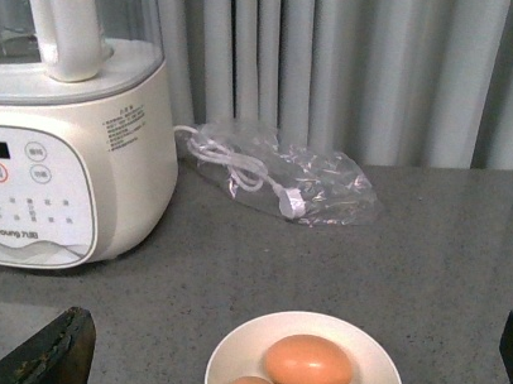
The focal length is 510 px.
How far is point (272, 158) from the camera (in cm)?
58.1
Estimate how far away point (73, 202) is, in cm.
40.0
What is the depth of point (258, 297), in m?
0.440
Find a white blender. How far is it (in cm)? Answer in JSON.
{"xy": [43, 142], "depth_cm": 37.4}
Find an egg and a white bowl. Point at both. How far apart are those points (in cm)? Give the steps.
Egg: at (307, 365), depth ~ 32.1 cm
White bowl: at (235, 359), depth ~ 33.3 cm
Offset across the image ~ 4.6 cm
Depth offset = 33.3 - 32.1 = 1.2 cm
Total distance = sqrt(offset across the image**2 + depth offset**2) = sqrt(4.6**2 + 1.2**2) = 4.8 cm
